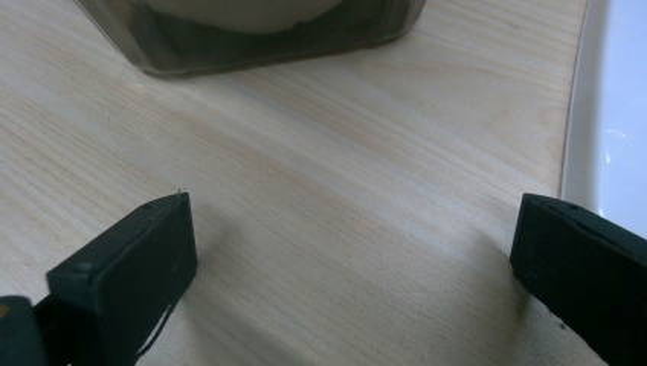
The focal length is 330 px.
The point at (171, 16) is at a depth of 0.10 m.
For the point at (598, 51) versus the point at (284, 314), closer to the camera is the point at (284, 314).
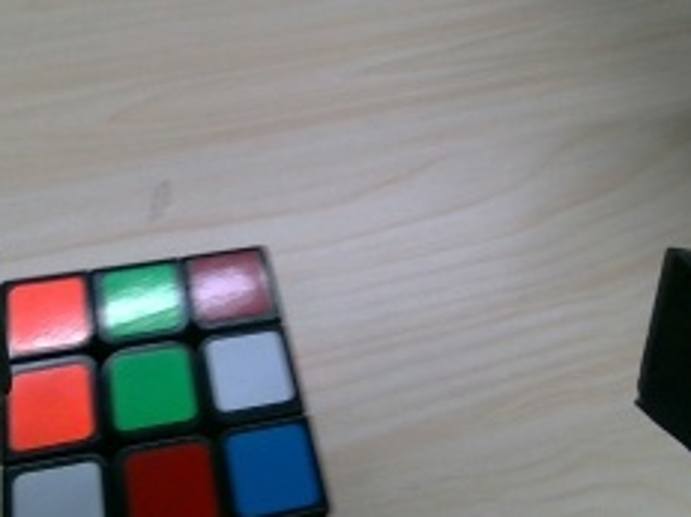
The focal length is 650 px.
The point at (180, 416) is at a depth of 0.12 m.
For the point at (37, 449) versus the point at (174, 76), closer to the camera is the point at (37, 449).
